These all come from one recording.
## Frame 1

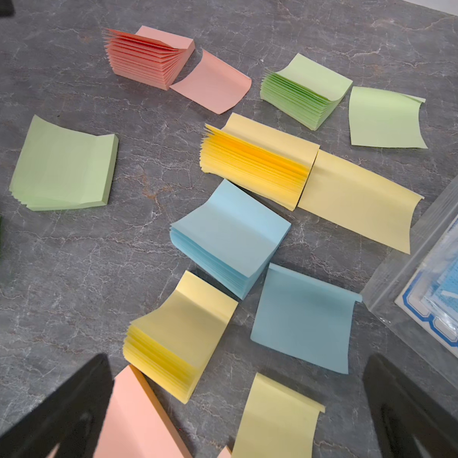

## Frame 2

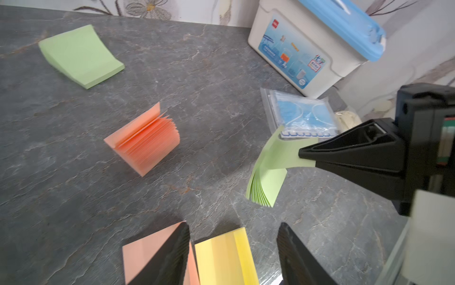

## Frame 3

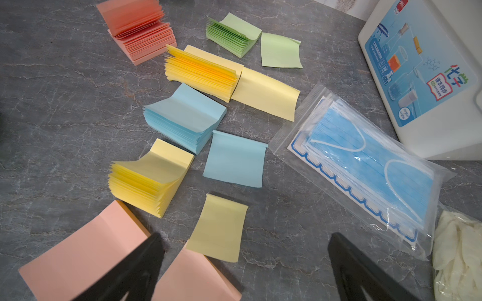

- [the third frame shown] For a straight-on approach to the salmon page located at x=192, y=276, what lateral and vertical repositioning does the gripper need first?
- left by 5.7 cm, then down by 10.7 cm
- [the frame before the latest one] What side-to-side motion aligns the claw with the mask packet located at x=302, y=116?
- right by 18.6 cm
